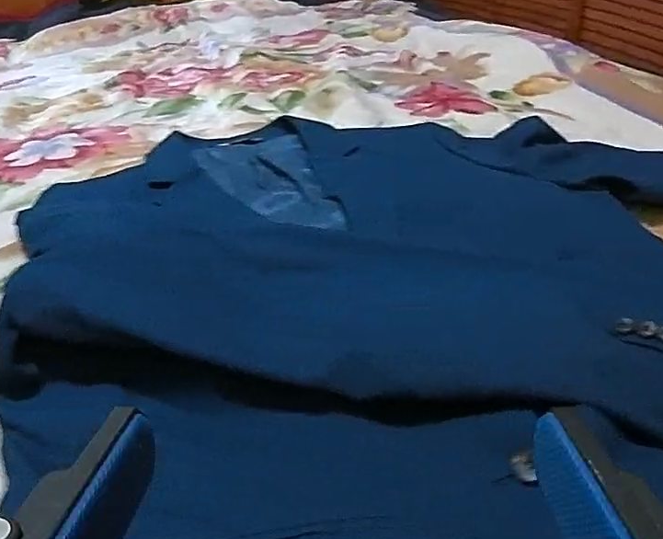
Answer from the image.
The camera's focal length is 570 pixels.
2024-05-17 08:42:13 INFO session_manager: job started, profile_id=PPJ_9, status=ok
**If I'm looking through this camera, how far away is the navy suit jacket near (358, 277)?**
about 34.0 centimetres

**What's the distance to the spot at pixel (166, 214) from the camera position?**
about 39.4 centimetres

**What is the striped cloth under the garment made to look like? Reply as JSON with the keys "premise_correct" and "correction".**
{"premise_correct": false, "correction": "The cloth under the garment is not striped; it has a floral print on a pale background."}

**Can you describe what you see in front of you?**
A navy blue jacket with one sleeve folded across its front lies on a flower-patterned bed cover, with the two blue-padded gripper fingers in the foreground.

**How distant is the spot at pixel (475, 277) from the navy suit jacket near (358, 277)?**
about 7.3 centimetres

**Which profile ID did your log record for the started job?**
PPJ_9

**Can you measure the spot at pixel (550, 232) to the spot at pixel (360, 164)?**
about 19.2 centimetres

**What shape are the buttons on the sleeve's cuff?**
Round

